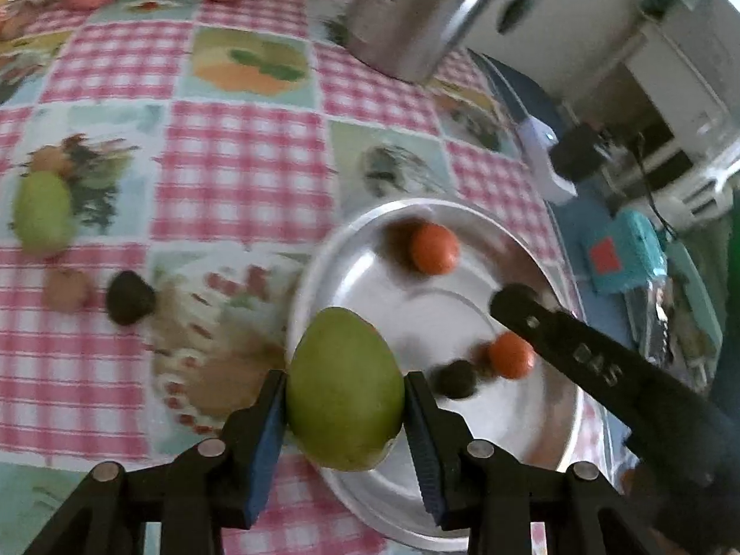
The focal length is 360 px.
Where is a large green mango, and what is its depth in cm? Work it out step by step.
Location: (344, 394)
Opposite edges: (286, 389), (404, 389)
Size in the image = 404 - 286 = 118 px
Physical size ~ 3.5 cm
Distance = focal length * physical size / size in the image = 360 * 3.5 / 118 = 10.7 cm
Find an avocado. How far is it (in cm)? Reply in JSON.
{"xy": [130, 298], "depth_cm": 16.0}
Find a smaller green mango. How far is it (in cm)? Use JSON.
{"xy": [43, 211], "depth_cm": 14.2}
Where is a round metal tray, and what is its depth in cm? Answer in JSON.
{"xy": [459, 282], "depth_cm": 26.4}
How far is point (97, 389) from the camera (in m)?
0.15
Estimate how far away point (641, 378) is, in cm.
7.5
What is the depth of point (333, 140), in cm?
27.1
